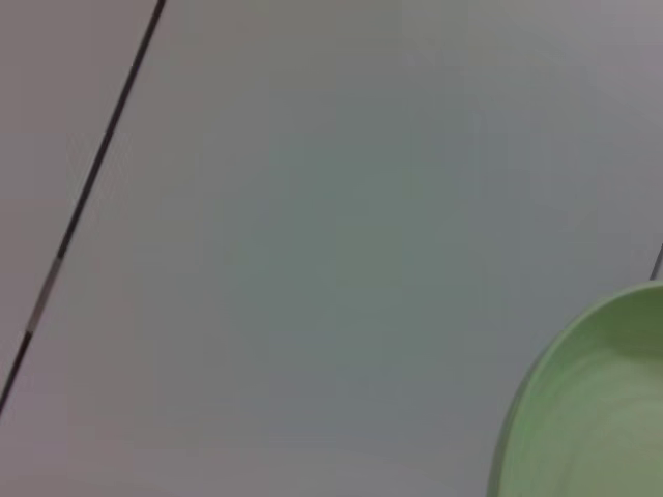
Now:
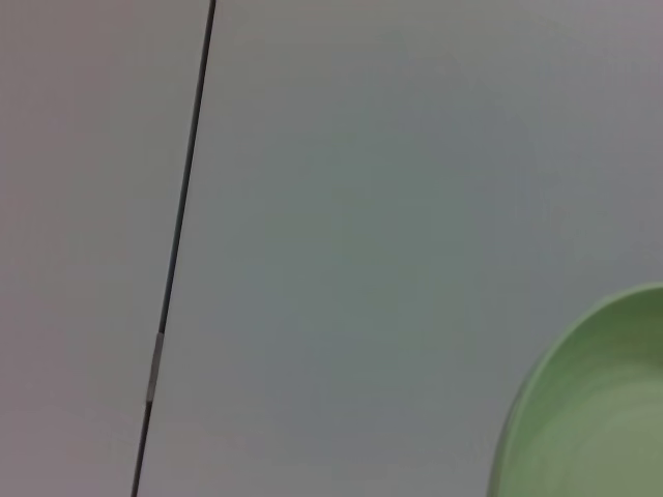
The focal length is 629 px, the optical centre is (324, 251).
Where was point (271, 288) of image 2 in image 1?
[199, 238]
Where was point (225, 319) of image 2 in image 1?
[138, 260]
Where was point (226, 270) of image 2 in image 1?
[152, 207]
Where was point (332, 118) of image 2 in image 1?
[307, 70]
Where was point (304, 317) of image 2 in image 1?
[226, 277]
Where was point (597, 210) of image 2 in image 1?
[535, 237]
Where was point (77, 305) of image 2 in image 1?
out of view
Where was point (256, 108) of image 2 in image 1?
[228, 33]
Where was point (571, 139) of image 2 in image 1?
[531, 161]
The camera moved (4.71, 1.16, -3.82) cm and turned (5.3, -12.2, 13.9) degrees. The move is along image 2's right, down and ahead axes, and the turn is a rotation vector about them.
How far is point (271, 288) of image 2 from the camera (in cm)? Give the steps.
Same point in image 1: (199, 238)
Lens distortion: small
Without the rotation = (199, 238) rotated by (-5.3, 12.2, -13.9) degrees = (341, 310)
Shift in x = 341 − 271 = 70 px
Pixels from centre = 341 − 324 = 17 px
Depth = (focal length × move right − pixels from centre × move ahead) ÷ shift = (629 × 4.71 − 17 × (-3.82)) ÷ 70 = (2962.59 − (-64.94)) ÷ 70 = 3027.53 ÷ 70 = 43.3 cm
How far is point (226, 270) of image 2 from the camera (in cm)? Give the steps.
Same point in image 1: (152, 207)
Lens distortion: small
Without the rotation = (152, 207) rotated by (-5.3, 12.2, -13.9) degrees = (290, 291)
Shift in x = 290 − 226 = 64 px
Pixels from centre = 290 − 324 = -34 px
Depth = (focal length × move right − pixels from centre × move ahead) ÷ shift = (629 × 4.71 − (-34) × (-3.82)) ÷ 64 = (2962.59 − 129.88) ÷ 64 = 2832.71 ÷ 64 = 44.3 cm
